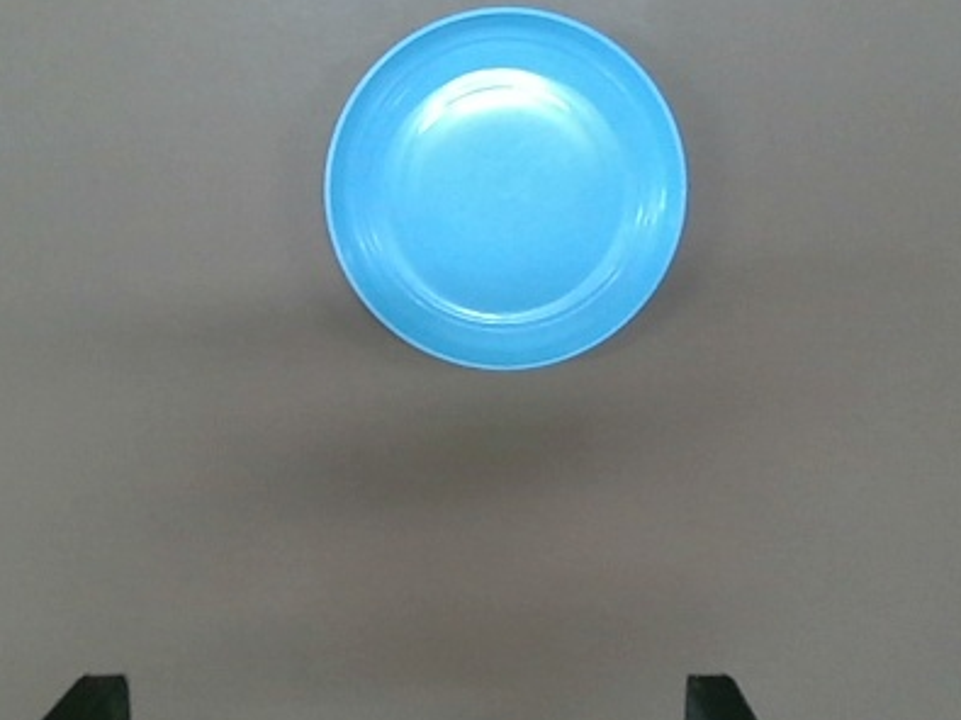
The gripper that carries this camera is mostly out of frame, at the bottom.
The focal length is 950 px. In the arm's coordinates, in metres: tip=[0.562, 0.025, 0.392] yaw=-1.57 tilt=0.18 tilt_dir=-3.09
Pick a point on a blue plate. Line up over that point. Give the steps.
Blue plate: at (507, 152)
Spot straight below the gripper: (444, 269)
Gap right in the image ≈ 0.037 m
Gap up in the image ≈ 0.065 m
Image right, in the arm's axes = (cos(yaw), sin(yaw)) = (cos(-1.57), sin(-1.57)) = (0.001, -1.000)
Image up, in the arm's axes = (-sin(yaw), cos(yaw)) = (1.000, 0.001)
Move = gap right × image right + gap up × image up = 0.037 × (0.001, -1.000) + 0.065 × (1.000, 0.001) = (0.065, -0.037) m
Goal = tip + move = (0.562, 0.025) + (0.065, -0.037) = (0.627, -0.012) m
Distance to move = √(0.065² + (-0.037)²) = 0.075 m
Lined up already (within 0.02 m)? 0.075 ≥ 0.02, so no
